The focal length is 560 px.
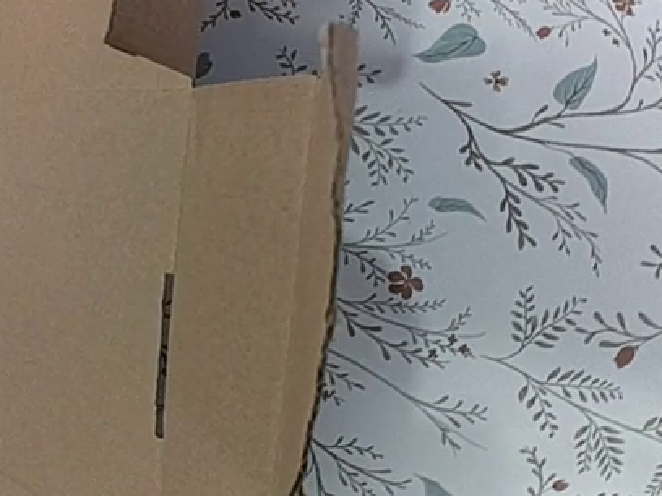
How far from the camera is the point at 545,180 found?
230 millimetres

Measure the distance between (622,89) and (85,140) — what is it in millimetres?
233

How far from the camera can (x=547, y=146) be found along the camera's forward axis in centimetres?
23.2

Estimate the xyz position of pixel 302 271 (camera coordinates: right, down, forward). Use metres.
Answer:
(-0.007, 0.006, 0.136)

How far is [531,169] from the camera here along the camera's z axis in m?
0.231

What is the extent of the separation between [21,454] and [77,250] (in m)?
0.104

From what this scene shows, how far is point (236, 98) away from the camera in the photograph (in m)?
0.150

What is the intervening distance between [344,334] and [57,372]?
0.118 m

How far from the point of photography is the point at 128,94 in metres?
0.171

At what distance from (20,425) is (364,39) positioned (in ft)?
0.778

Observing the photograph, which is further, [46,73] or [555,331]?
[555,331]

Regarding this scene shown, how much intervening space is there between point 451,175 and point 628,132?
88 mm

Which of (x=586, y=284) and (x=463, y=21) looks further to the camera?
(x=463, y=21)

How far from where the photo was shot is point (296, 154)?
137 mm

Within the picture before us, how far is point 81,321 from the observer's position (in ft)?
0.602

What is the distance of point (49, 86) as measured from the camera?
18.7 centimetres

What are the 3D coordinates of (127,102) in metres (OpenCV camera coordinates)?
(-0.067, -0.049, 0.171)

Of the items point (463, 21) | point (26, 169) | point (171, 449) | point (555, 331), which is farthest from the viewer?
point (463, 21)

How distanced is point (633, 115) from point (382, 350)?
0.159 meters

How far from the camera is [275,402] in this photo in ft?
0.461

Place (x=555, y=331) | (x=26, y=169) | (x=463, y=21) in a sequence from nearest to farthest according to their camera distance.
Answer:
(x=26, y=169) < (x=555, y=331) < (x=463, y=21)

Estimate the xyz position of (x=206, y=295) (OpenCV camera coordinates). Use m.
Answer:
(-0.036, 0.014, 0.156)

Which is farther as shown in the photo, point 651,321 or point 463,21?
point 463,21
